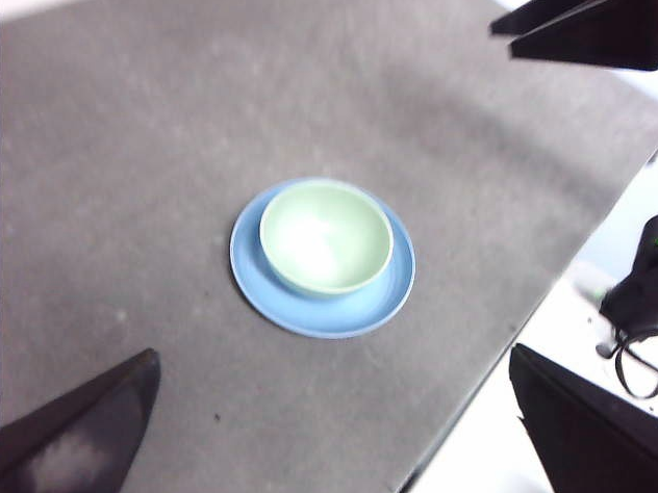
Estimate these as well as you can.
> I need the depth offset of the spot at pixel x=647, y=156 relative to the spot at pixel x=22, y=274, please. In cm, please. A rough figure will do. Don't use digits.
twenty-seven centimetres
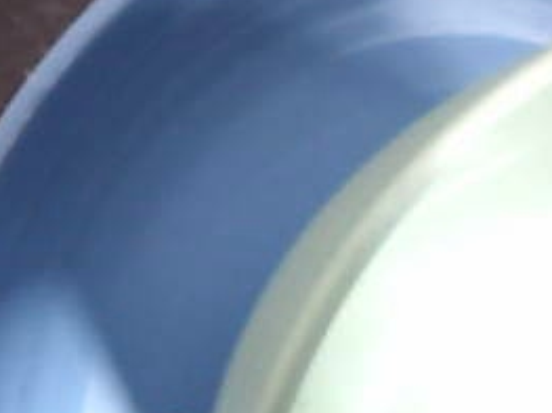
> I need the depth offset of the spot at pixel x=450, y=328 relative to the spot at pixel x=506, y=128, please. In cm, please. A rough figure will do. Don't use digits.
two centimetres
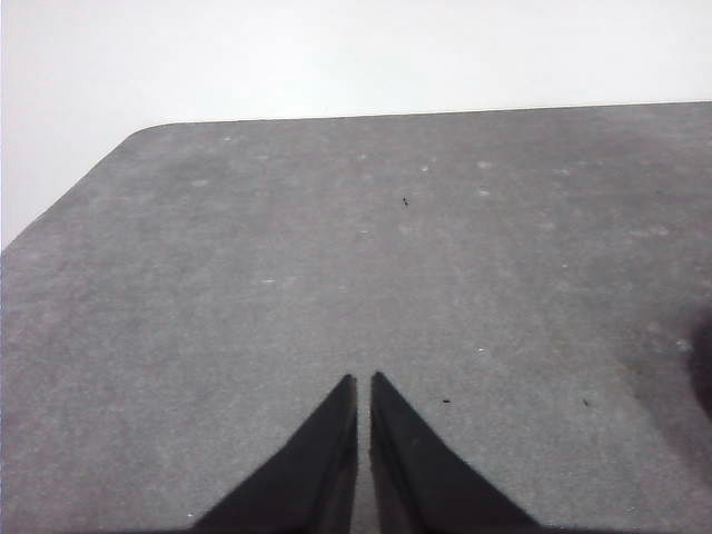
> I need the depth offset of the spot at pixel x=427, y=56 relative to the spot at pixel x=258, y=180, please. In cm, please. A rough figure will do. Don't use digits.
thirteen centimetres
